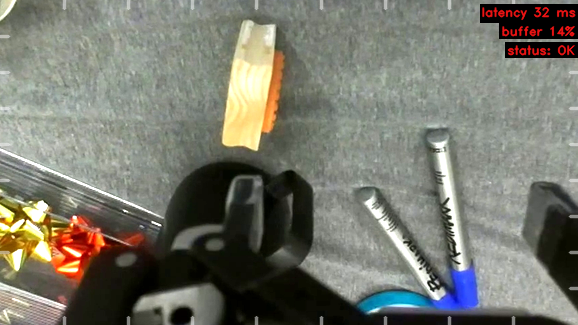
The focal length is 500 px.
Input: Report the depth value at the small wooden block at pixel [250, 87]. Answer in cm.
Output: Looks like 24.5 centimeters.
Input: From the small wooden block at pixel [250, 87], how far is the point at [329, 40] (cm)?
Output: roughly 6.0 centimeters
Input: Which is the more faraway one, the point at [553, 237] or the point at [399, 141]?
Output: The point at [399, 141] is more distant.
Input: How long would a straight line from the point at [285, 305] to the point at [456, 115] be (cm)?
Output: ~23.9 centimeters
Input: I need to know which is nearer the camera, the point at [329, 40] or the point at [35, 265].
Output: Looks like the point at [329, 40].
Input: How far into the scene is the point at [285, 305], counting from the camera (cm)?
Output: It's 8.9 centimeters away.
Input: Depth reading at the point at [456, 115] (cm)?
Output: It's 29.8 centimeters away.
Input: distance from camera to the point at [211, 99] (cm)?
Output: The depth is 30.3 centimeters.
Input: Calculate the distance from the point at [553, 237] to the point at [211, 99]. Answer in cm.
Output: ~21.1 centimeters
